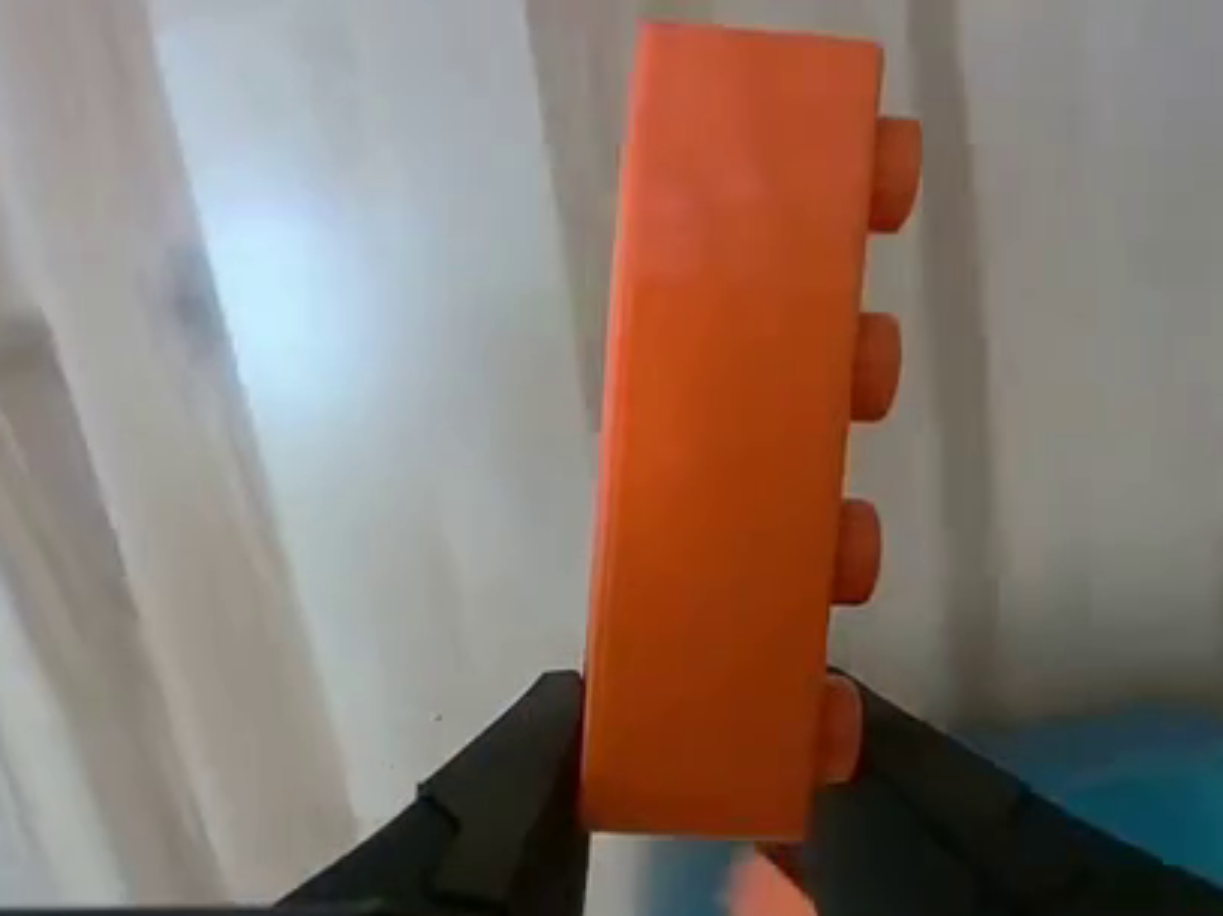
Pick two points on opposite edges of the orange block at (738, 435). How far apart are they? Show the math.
Actual size ≈ 2.0 cm
Opposite edges: (602, 422), (844, 446)
Apparent size = sqrt((844 - 602)^2 + (446 - 422)^2) = 243 px
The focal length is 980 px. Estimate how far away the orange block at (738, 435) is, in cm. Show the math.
Distance from the camera = focal length * actual size / apparent size = 980 * 2.0 / 243 = 8.1 cm
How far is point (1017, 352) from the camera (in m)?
0.253
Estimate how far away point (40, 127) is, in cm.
22.6
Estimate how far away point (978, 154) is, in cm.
23.7
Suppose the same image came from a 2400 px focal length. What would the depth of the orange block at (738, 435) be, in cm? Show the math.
Distance from the camera = focal length * actual size / apparent size = 2400 * 2.0 / 243 = 19.8 cm
